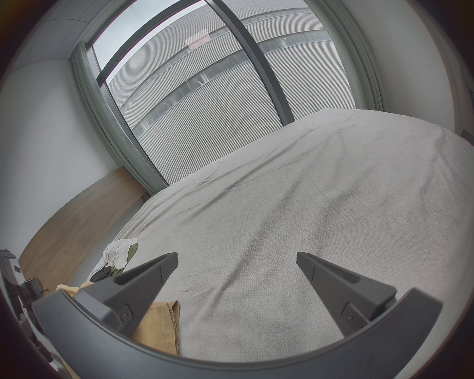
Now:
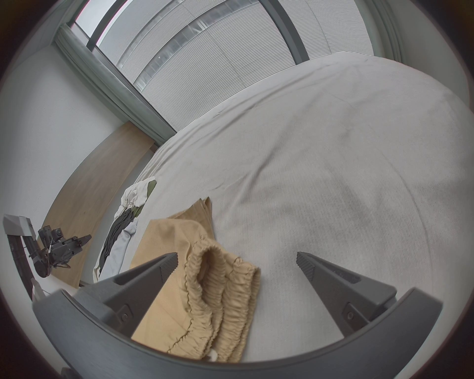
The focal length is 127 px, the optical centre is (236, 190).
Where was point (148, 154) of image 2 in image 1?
[138, 203]
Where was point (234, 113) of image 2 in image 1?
[218, 187]
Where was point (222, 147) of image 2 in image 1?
[198, 237]
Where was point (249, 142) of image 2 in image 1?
[222, 242]
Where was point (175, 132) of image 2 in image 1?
[166, 185]
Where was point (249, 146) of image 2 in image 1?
[221, 248]
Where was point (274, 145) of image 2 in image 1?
[243, 257]
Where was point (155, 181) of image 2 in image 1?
[136, 245]
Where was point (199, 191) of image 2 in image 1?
[171, 286]
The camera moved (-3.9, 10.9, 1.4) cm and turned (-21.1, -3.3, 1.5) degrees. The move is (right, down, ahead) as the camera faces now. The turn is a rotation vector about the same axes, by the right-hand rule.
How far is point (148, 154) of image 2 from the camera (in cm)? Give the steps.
In image 1: (138, 203)
Lens distortion: too large to triangulate
Depth ≈ 117.1 cm
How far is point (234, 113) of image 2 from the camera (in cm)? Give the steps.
In image 1: (218, 187)
Lens distortion: too large to triangulate
Depth ≈ 44.1 cm
